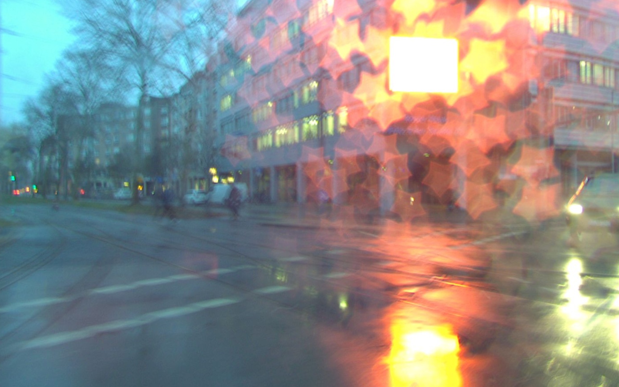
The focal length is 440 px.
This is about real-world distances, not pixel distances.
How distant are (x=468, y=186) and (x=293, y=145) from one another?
1621 centimetres

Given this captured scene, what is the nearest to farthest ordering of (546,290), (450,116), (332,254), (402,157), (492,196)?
(332,254) → (546,290) → (450,116) → (492,196) → (402,157)

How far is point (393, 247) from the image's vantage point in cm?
1147

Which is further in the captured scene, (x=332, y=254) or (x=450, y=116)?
(x=450, y=116)

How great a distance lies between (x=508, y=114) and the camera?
33.5m

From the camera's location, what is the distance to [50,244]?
1148 centimetres

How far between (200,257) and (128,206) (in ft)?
76.1

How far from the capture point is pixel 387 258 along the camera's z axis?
31.8ft

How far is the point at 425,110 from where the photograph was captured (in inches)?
1211

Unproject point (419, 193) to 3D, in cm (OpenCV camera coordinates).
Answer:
(872, 2, 3660)

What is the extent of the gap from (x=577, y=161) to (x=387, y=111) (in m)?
15.3

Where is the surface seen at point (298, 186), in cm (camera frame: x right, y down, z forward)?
(-109, -61, 4107)

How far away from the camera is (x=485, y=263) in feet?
30.7

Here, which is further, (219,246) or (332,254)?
(219,246)

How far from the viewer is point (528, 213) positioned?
2837 cm

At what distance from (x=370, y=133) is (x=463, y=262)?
22983mm

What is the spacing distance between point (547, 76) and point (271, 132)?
24720 millimetres

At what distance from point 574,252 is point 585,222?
9.60ft

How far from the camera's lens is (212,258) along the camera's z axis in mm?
9353

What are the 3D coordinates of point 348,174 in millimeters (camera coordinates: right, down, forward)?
(3256, -1578, 38592)

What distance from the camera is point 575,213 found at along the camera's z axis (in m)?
13.8

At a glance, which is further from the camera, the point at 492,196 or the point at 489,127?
the point at 492,196

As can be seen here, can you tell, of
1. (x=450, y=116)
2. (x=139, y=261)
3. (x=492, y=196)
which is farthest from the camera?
(x=492, y=196)
